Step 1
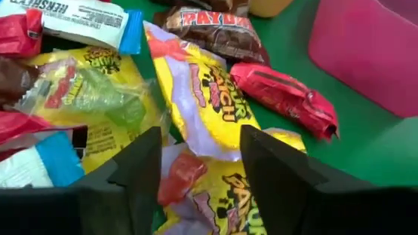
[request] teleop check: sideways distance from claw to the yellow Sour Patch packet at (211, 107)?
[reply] Probably 0.3 in to the right.
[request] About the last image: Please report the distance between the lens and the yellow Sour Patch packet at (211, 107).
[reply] Estimated at 5.0 in.
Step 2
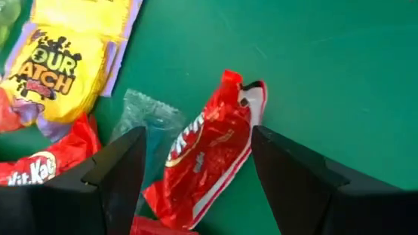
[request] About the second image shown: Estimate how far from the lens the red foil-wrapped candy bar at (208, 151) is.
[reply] The depth is 4.7 in.
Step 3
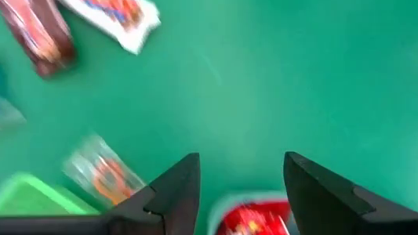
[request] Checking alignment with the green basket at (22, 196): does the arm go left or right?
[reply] It's left for the green basket at (22, 196).
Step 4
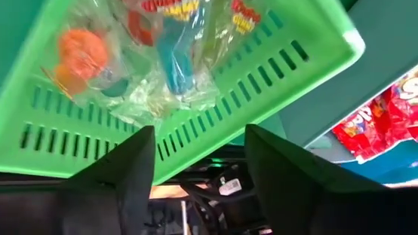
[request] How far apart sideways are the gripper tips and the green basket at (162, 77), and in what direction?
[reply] 0.7 in to the left, more or less.
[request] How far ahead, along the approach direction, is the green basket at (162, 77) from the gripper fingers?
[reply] 1.3 in in the pointing direction.
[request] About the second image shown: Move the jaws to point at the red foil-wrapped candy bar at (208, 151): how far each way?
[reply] It needs 0.2 in to the right and 0.4 in down.
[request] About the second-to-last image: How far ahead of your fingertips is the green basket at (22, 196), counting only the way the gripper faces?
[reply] 1.2 in from the fingertips.
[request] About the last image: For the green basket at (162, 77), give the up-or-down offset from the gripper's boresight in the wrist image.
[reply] 0.8 in up relative to the gripper axis.
